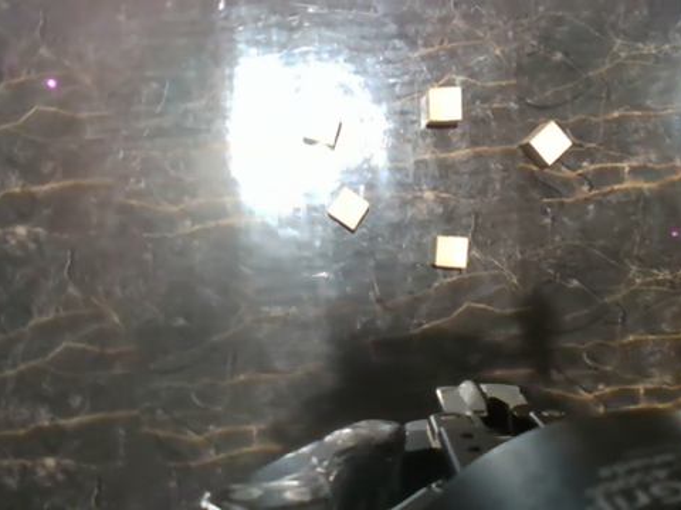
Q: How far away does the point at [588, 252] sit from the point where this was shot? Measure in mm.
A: roughly 418 mm
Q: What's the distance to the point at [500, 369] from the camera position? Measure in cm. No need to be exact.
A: roughly 42 cm
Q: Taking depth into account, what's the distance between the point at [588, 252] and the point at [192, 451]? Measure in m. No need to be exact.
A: roughly 0.29 m
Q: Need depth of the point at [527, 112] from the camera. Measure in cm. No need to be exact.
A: roughly 41 cm
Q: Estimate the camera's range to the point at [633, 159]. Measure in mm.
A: roughly 416 mm
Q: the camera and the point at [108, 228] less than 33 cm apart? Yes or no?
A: no
